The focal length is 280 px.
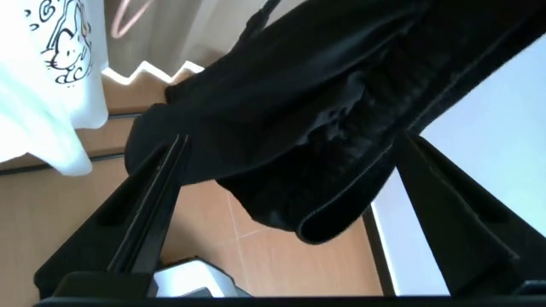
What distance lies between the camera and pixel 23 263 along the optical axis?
0.880 metres

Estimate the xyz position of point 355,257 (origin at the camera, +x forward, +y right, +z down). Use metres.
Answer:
(1.537, 0.453, 0.573)

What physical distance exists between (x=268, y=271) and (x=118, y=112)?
0.941 m

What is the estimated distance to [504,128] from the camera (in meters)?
1.035

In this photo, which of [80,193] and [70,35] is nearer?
[70,35]

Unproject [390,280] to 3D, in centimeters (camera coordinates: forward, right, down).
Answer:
(151.6, 63.8, 69.2)

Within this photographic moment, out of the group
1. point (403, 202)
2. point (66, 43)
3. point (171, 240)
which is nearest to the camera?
point (66, 43)

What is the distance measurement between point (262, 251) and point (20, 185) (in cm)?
94.6

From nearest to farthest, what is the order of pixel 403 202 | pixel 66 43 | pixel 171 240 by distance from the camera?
pixel 66 43 → pixel 171 240 → pixel 403 202

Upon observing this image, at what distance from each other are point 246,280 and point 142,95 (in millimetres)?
918

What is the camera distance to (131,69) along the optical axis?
1.141 m

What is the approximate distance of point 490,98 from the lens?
1060 mm

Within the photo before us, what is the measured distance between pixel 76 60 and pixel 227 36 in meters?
0.694

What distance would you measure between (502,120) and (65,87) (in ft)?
4.438

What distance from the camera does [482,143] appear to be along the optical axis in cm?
109.7

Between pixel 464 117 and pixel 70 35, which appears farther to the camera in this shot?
pixel 464 117

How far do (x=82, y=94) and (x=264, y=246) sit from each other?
3.206 feet

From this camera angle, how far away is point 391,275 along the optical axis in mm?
1516

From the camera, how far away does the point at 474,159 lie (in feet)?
3.690

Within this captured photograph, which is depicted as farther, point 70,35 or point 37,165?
point 37,165

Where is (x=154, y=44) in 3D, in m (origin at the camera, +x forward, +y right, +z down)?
(1.059, -0.449, -0.412)

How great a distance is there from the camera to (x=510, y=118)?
1.017 meters

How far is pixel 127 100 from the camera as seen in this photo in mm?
1142
